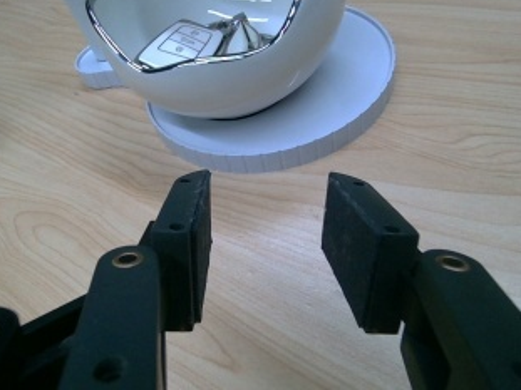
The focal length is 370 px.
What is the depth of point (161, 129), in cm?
22.9
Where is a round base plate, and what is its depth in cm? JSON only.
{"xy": [337, 106], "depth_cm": 20.8}
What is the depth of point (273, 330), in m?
0.155
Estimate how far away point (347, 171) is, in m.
0.196
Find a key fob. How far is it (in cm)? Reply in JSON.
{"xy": [176, 42], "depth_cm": 22.5}
